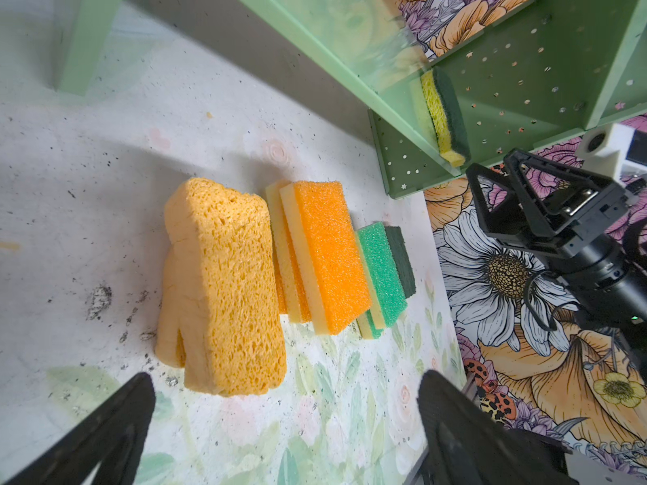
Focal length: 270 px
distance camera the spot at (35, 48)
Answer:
138 millimetres
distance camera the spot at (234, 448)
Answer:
195 millimetres
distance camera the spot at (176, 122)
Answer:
206 millimetres
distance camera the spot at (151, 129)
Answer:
187 millimetres
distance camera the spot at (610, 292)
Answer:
316 millimetres
